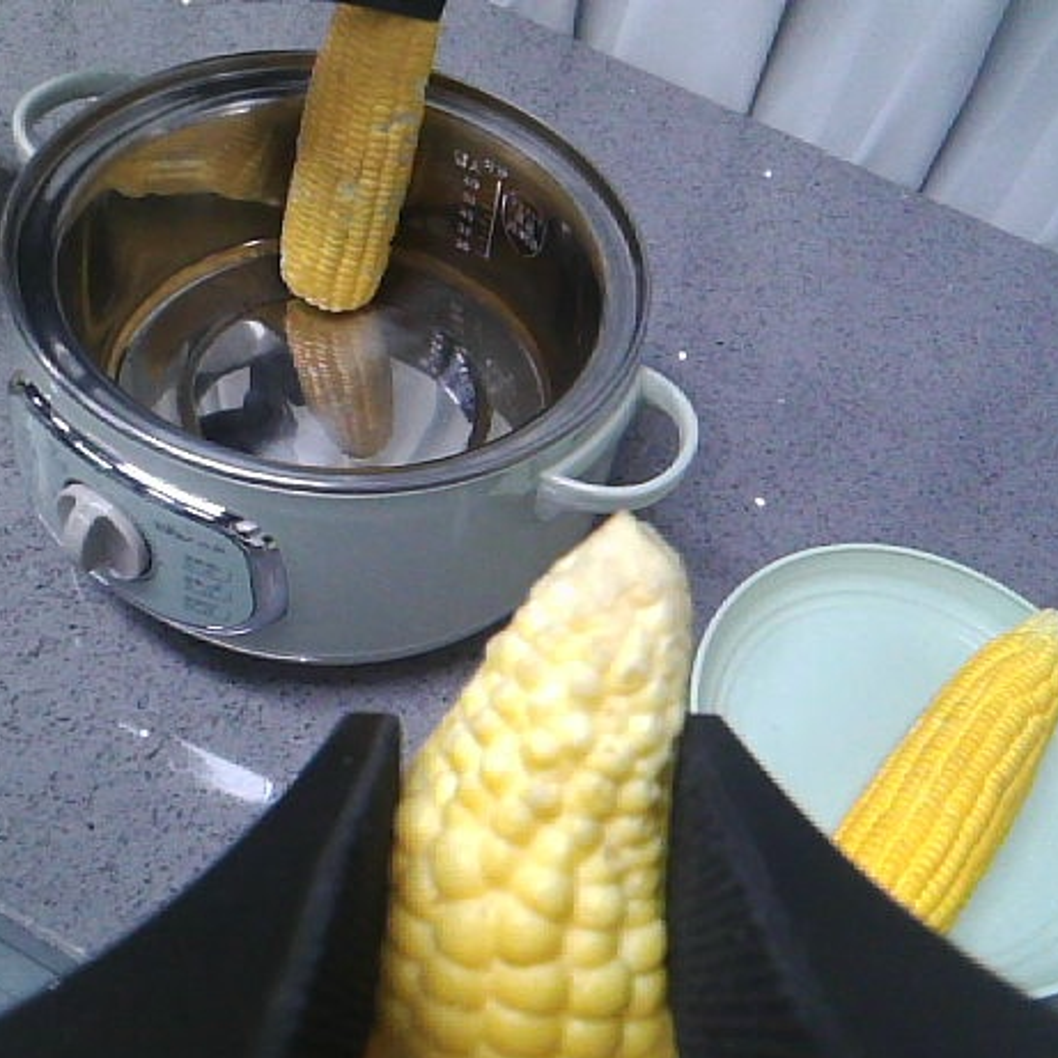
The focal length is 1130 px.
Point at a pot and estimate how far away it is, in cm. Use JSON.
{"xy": [294, 517], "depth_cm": 37.2}
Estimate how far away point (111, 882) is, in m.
0.411
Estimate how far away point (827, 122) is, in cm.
74.9
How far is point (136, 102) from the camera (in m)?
0.460
